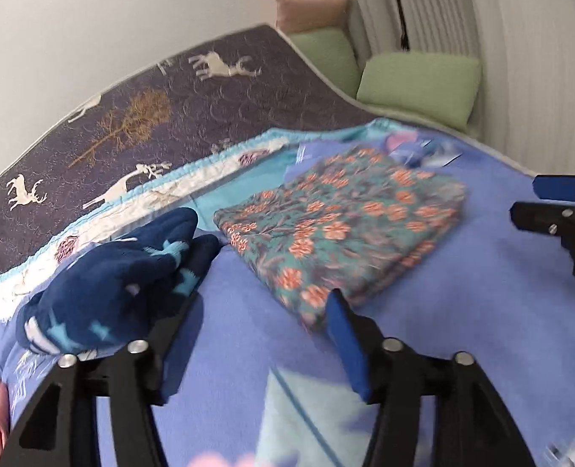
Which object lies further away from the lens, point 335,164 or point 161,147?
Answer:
point 161,147
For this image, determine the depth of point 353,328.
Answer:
8.3 cm
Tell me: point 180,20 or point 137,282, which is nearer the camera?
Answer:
point 137,282
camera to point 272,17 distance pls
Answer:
95.7 cm
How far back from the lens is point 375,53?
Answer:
105.8 cm
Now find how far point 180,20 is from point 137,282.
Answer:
121.4 cm
